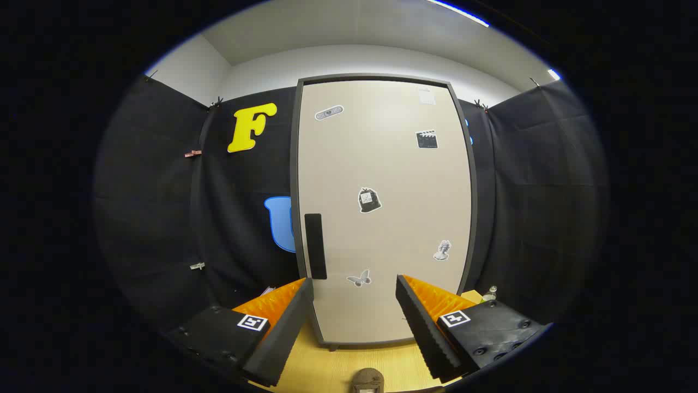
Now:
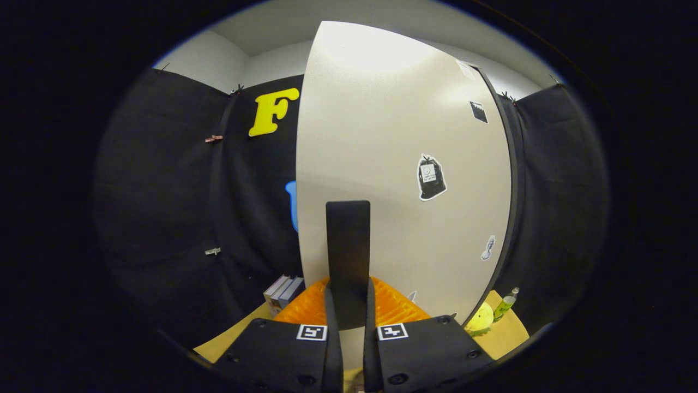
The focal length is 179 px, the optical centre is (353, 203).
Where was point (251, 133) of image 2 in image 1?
[229, 149]
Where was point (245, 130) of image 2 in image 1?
[224, 146]
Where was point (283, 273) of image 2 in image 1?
[269, 285]
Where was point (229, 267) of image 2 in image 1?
[215, 281]
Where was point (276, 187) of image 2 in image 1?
[256, 203]
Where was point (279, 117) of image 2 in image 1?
[257, 133]
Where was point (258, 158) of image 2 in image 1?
[237, 174]
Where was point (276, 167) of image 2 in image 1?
[256, 184]
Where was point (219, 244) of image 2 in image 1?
[203, 258]
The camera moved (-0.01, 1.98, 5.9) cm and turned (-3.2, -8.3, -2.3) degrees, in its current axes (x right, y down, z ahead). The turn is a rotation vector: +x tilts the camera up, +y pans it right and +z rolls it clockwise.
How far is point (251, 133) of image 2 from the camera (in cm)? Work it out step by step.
Match in image 1: (229, 149)
Lens distortion: too large to triangulate
Estimated depth: about 71.1 cm
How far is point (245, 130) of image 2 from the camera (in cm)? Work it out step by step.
Match in image 1: (224, 146)
Lens distortion: too large to triangulate
Estimated depth: about 71.2 cm
